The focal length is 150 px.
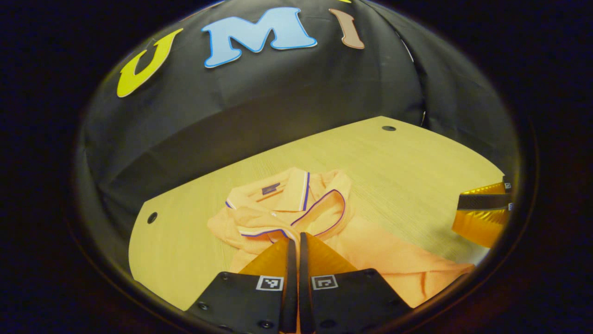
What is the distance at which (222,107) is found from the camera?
1.247ft

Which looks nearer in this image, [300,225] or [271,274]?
[271,274]

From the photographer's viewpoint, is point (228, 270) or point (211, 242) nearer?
point (228, 270)

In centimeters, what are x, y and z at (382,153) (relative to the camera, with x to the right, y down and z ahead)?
(22.4, -4.9, 33.6)

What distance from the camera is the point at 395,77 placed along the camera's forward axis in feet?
1.525

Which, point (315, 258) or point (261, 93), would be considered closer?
point (315, 258)

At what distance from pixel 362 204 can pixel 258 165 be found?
312mm

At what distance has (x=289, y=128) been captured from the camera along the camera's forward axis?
0.493m

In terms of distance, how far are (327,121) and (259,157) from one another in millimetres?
290

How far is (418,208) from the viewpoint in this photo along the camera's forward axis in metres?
0.180

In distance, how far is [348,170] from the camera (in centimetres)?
31.4

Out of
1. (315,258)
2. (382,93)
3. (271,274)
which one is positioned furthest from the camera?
(382,93)

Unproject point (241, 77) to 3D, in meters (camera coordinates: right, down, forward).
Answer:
(-0.163, -0.315, 0.337)

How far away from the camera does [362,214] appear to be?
0.209 meters

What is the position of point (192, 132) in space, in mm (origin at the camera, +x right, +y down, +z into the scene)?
(-336, -137, 379)

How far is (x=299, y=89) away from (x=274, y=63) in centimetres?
13.2

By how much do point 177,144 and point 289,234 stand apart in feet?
1.618

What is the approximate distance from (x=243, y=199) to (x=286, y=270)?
0.235 metres

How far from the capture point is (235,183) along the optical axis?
372mm

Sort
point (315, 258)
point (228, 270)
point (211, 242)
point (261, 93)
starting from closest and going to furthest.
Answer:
point (315, 258) < point (228, 270) < point (211, 242) < point (261, 93)

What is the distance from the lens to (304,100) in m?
0.449

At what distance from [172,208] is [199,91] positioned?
0.419 m

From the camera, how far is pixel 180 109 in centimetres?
33.0
